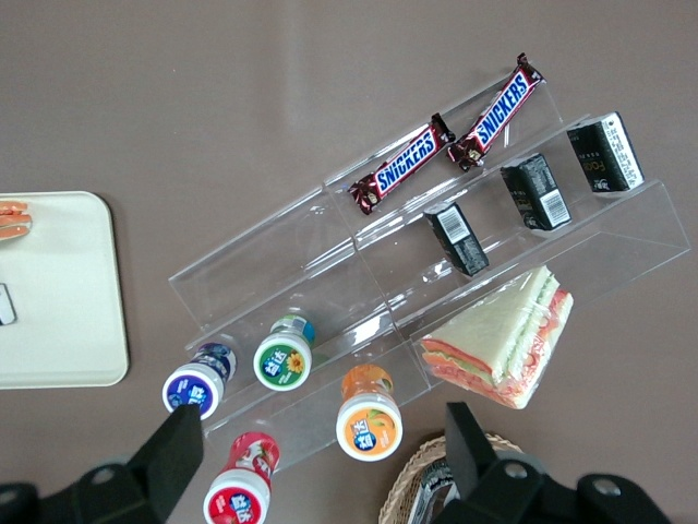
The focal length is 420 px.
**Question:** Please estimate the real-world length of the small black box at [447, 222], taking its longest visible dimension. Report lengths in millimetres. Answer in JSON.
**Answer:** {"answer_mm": 80}

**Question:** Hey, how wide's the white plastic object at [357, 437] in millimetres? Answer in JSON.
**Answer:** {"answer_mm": 56}

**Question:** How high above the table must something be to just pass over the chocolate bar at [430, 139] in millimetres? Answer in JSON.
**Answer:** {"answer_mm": 52}

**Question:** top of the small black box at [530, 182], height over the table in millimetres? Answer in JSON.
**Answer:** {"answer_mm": 134}

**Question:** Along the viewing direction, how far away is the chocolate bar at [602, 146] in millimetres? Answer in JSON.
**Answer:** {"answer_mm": 414}

